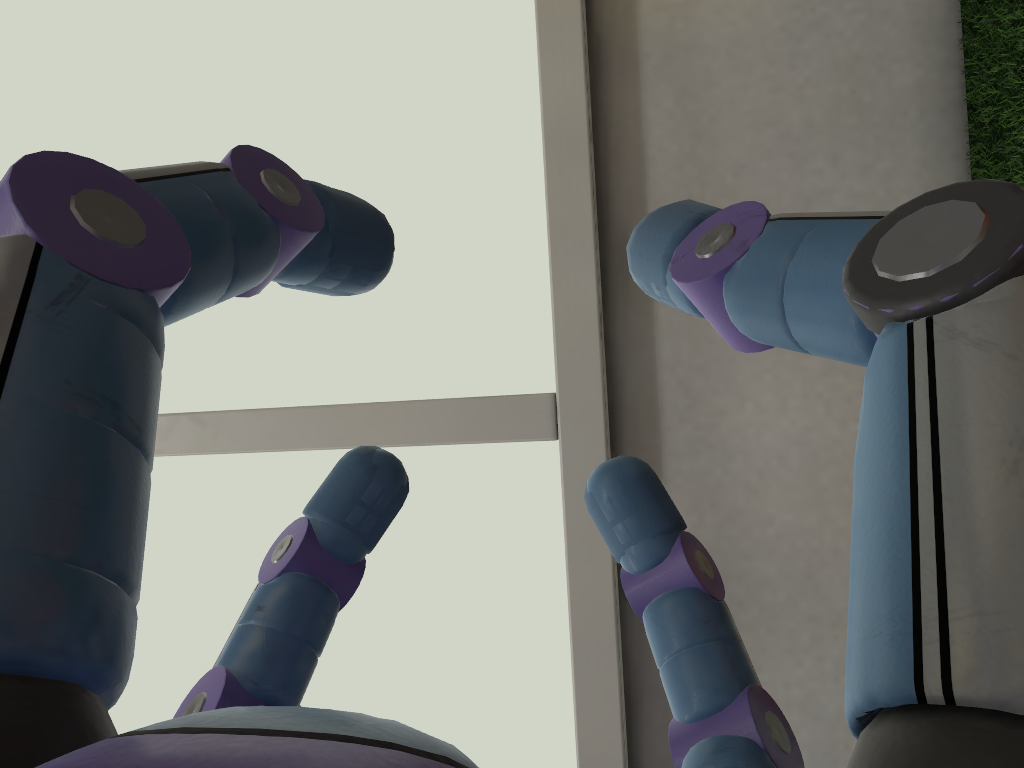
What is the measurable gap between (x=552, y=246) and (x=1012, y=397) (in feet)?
1.672

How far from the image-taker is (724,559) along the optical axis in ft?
1.876

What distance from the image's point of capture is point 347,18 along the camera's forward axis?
631 millimetres

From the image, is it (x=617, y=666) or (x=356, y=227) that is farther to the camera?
(x=617, y=666)

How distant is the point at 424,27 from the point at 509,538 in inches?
18.39

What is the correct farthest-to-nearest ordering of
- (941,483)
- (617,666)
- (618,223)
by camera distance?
(618,223)
(617,666)
(941,483)

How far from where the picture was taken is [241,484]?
651mm

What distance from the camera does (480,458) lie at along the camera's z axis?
60.6cm

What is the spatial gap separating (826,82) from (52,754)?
647 millimetres

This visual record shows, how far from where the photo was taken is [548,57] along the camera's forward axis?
560 mm

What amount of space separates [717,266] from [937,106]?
22.11 inches

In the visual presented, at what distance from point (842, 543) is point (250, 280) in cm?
56.1

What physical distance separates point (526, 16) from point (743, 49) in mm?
189

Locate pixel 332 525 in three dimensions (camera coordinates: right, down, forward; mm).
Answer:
(-46, 36, 174)

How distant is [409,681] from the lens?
61.8 centimetres

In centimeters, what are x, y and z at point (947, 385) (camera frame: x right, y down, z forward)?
(4.3, 0.0, 6.7)

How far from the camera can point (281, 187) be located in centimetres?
12.1

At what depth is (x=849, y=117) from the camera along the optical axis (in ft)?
1.816

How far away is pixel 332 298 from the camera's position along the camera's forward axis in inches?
24.93

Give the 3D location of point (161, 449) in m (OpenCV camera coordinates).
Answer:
(-0.328, 0.061, 0.634)

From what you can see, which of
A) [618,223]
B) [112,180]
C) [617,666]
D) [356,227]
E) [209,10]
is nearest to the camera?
[112,180]

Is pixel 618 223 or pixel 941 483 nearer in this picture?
pixel 941 483

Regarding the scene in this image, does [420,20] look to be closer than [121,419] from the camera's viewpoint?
No
